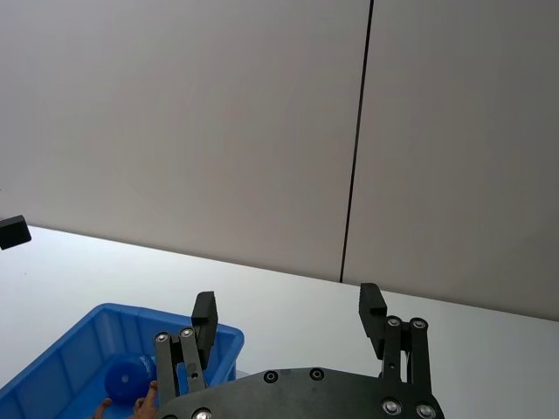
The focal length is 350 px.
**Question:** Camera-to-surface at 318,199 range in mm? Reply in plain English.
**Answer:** Approximately 535 millimeters.

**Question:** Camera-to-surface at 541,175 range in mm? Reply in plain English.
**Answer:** Approximately 428 millimeters.

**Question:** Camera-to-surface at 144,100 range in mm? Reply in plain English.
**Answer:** Approximately 557 millimeters.

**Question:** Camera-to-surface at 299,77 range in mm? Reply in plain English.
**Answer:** Approximately 473 millimeters.

